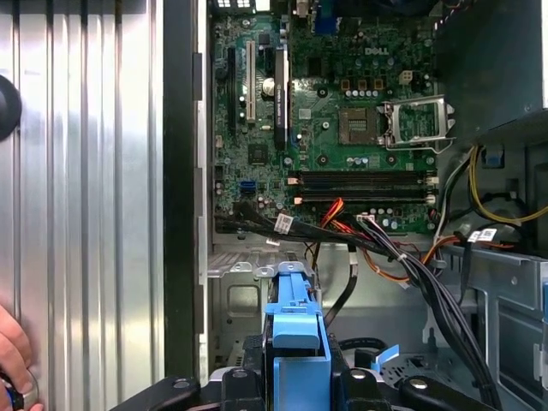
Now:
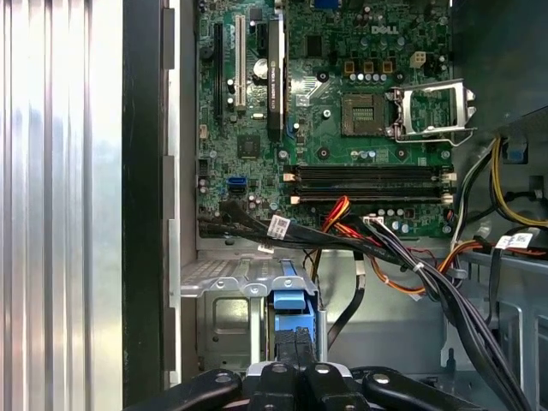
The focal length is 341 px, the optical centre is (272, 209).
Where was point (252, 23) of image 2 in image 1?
[260, 47]
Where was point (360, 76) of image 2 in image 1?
[355, 92]
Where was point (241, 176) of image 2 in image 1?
[251, 180]
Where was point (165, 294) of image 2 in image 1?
[196, 274]
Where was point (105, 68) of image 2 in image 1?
[133, 86]
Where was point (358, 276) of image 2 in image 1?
[351, 266]
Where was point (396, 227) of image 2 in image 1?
[386, 224]
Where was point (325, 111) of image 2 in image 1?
[324, 123]
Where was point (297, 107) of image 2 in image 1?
[300, 120]
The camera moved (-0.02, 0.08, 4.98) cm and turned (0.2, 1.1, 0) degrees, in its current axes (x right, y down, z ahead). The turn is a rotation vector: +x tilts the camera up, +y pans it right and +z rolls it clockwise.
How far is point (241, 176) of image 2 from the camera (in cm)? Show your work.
In image 1: (251, 180)
Lens distortion: small
Without the rotation = (251, 180) rotated by (-0.2, -1.1, 0) degrees = (244, 181)
Disparity in y = 181 − 176 = 5 px, too small to triangulate
Depth by eye ≈ 32.3 cm
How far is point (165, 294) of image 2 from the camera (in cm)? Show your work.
In image 1: (196, 274)
Lens distortion: small
Without the rotation = (196, 274) rotated by (-0.2, -1.1, 0) degrees = (189, 276)
Disparity in x = 189 − 165 = 24 px
Pixels from centre = 189 − 272 = -83 px
Depth = (focal length × move right − pixels from centre × move ahead) ÷ disparity = (341 × (-0.02) − (-83) × 4.98) ÷ 24 = (-6.82 − (-413.34)) ÷ 24 = 406.52 ÷ 24 = 16.9 cm
